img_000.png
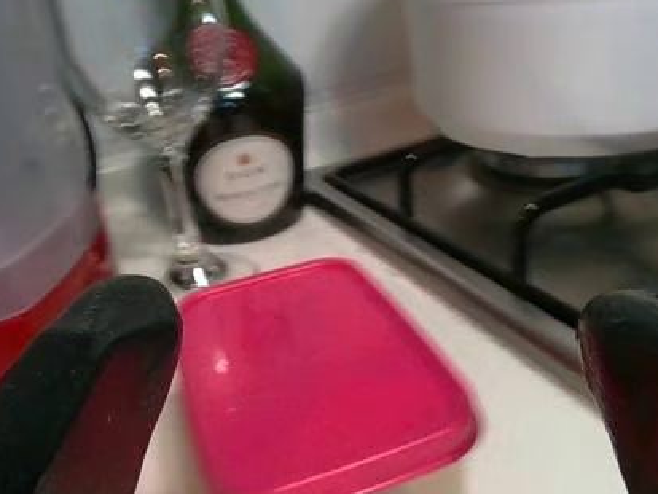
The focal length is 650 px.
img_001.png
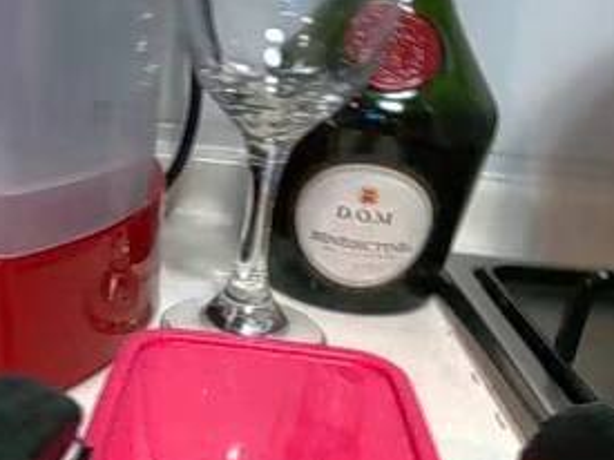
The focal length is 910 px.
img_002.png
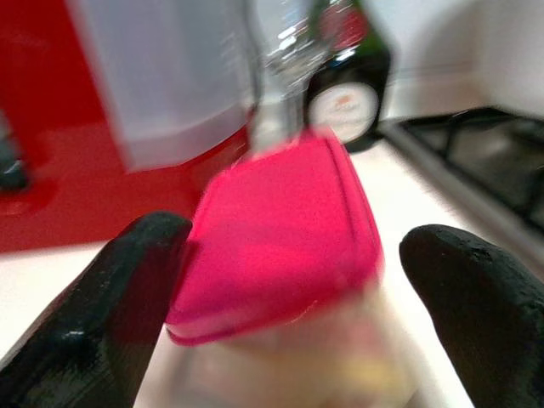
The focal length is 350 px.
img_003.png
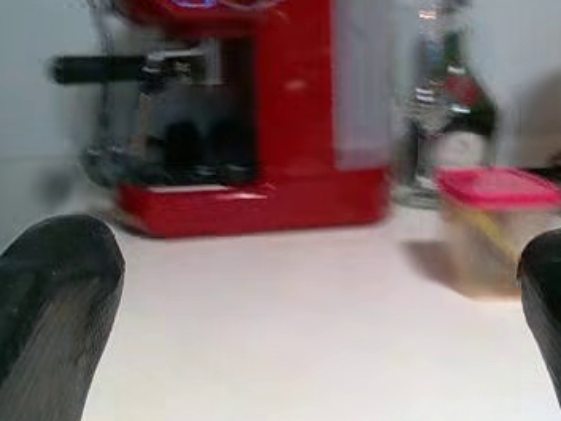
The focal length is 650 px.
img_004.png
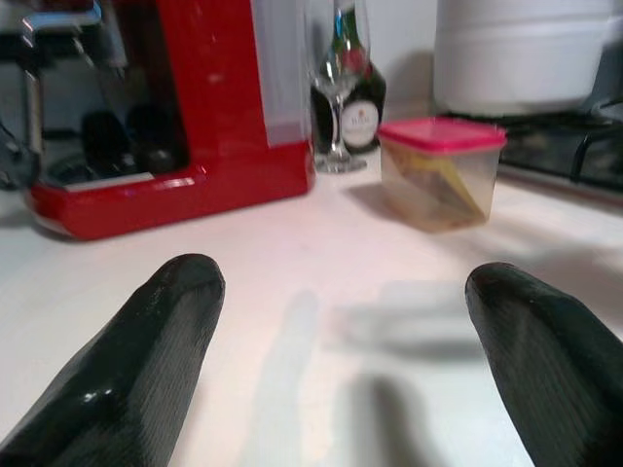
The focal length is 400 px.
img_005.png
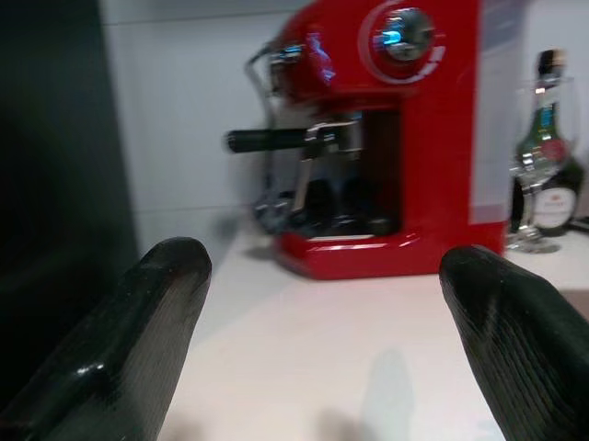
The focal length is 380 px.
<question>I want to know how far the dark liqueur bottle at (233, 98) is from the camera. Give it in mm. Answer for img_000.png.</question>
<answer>347</answer>
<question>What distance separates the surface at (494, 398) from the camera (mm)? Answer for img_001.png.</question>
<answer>330</answer>
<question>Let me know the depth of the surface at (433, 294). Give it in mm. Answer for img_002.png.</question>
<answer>88</answer>
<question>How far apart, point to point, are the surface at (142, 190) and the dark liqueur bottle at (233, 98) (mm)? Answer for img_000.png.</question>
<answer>92</answer>
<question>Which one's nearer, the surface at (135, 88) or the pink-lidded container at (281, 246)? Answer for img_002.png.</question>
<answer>pink-lidded container at (281, 246)</answer>
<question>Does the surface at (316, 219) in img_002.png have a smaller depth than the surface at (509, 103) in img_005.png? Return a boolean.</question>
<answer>true</answer>
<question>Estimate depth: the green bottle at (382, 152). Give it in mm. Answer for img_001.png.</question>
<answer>357</answer>
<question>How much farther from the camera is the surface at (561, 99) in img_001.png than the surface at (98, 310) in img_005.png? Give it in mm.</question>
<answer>406</answer>
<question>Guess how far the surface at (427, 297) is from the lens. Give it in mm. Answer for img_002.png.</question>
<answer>91</answer>
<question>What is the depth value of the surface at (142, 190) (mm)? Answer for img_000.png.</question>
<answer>396</answer>
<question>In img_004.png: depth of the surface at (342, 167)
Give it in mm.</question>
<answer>444</answer>
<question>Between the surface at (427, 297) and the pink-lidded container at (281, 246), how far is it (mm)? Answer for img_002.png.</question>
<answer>41</answer>
